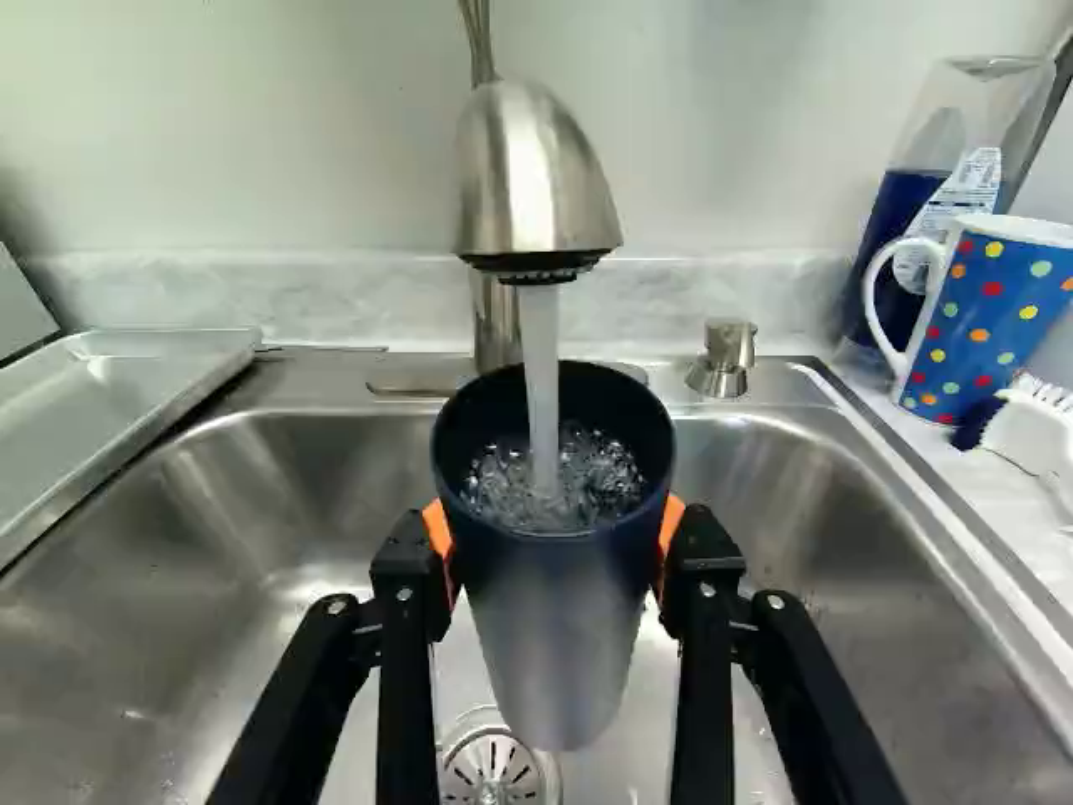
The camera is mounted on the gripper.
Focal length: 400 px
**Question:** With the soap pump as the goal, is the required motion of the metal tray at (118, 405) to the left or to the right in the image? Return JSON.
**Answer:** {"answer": "right"}

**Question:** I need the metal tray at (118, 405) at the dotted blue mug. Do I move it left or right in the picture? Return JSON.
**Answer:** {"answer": "right"}

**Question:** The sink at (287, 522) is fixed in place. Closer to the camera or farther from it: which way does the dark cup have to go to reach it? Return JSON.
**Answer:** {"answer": "farther"}

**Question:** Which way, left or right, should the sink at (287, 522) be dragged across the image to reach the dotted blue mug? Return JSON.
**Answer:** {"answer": "right"}

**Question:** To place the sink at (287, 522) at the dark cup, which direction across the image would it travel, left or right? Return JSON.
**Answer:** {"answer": "right"}

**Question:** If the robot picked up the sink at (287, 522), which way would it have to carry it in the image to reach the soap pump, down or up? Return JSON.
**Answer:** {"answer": "up"}

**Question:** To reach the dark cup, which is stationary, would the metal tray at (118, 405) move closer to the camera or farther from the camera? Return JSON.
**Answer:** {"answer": "closer"}

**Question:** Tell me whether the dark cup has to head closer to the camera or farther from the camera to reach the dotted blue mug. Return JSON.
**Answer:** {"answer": "farther"}

